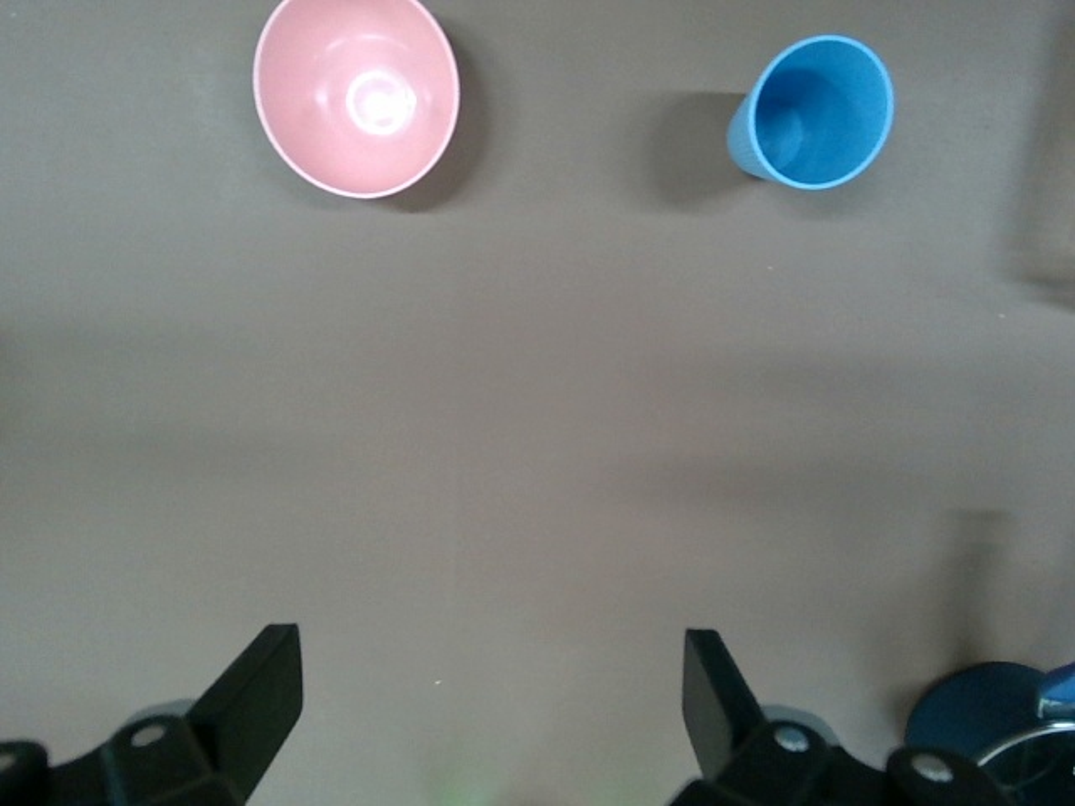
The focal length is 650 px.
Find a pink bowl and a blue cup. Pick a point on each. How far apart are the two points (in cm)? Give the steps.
Pink bowl: pixel (356, 76), depth ≈ 45.8 cm
Blue cup: pixel (812, 125), depth ≈ 45.5 cm
Gap across the image ≈ 32.4 cm
Depth gap = 45.8 − 45.5 = 0.3 cm
Distance = √(gap across the image² + depth gap²) = √(32.4² + 0.3²) = 32.4 cm
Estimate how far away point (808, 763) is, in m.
0.098
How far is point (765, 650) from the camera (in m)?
0.595
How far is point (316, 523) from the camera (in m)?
0.570
